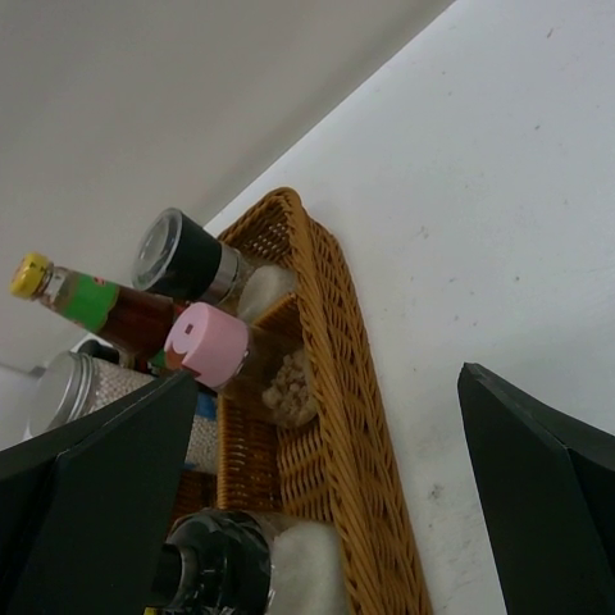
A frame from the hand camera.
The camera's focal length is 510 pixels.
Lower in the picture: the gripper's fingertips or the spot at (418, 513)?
the spot at (418, 513)
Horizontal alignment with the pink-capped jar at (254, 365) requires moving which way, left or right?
left
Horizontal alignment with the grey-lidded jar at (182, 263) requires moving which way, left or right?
left
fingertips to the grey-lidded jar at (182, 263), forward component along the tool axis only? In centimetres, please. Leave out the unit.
16.0
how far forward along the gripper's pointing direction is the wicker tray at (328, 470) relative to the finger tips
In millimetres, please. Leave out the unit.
26
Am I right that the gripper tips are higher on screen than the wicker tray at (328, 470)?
yes
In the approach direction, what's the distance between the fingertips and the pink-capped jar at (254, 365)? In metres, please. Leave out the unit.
0.105
